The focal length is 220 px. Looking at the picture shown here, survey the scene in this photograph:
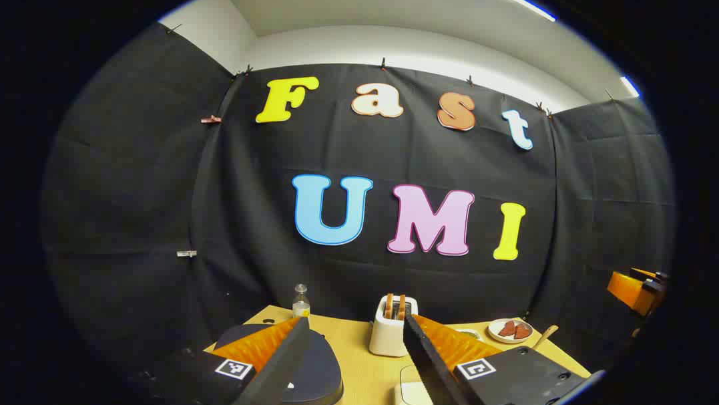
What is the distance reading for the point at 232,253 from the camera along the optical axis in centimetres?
82.0

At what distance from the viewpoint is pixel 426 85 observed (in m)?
0.843

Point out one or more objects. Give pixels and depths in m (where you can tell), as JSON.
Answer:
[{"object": "pale shallow container", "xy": [414, 393]}, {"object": "small glass bottle", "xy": [301, 301]}, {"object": "white toaster", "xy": [390, 327], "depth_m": 0.479}, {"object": "rice cooker", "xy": [304, 377]}, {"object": "desk", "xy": [364, 403]}]

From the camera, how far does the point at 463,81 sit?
840 millimetres

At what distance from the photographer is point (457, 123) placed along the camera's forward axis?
809mm

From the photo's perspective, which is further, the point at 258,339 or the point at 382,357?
the point at 382,357

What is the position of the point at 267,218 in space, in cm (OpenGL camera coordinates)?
(-38.8, -7.2, -83.7)

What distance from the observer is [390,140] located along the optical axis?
847 millimetres

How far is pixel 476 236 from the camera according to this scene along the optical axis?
766 millimetres

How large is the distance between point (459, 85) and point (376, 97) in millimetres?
441

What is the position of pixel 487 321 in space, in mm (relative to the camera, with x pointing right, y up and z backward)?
(579, -586, -683)

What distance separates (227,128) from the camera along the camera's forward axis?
90.7 cm

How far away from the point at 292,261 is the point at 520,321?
3.338 ft

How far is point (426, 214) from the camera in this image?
810 millimetres

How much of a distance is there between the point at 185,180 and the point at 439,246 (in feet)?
3.837

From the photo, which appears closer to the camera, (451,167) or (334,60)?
(451,167)

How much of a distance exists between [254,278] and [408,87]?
1220 mm
